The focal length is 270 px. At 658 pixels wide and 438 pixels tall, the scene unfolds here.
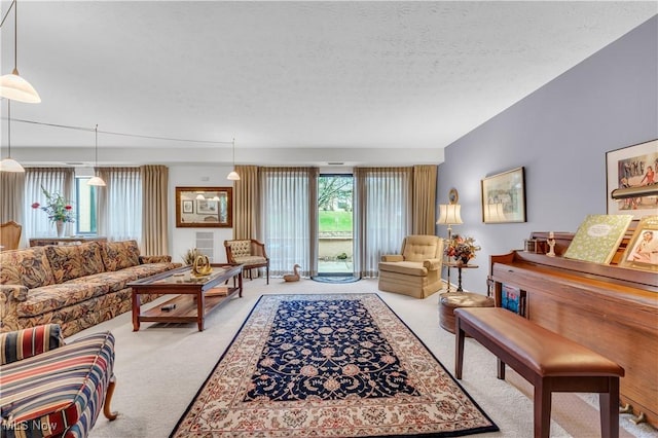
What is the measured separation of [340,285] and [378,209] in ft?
6.09

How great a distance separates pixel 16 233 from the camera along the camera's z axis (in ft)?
15.3

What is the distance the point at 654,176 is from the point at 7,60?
525cm

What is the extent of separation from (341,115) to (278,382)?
3.20 meters

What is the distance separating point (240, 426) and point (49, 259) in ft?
11.7

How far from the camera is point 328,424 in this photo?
5.38ft

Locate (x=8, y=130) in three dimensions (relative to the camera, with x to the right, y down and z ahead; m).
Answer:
(-4.96, -1.38, 4.19)

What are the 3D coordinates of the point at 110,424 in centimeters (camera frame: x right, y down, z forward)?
(-132, 124, 164)

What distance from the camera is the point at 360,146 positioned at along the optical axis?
5301 millimetres

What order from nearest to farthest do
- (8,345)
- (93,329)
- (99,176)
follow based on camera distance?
(8,345), (93,329), (99,176)

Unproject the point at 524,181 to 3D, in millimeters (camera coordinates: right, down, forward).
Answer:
(2304, -441, 3184)

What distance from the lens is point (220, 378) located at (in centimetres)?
209

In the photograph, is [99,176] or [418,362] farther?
[99,176]

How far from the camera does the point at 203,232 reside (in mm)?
5867

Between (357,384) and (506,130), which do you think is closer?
(357,384)

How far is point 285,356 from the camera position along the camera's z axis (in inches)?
95.3

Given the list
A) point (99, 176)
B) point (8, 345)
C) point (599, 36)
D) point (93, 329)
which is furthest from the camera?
point (99, 176)

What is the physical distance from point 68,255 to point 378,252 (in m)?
5.09

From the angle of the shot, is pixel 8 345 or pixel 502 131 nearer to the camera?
pixel 8 345

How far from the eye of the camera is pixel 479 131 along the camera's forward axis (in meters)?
4.14

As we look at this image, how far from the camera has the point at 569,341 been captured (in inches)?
59.5

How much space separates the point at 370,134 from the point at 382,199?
1.73 metres

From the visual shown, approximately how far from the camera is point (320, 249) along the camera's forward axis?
632 cm
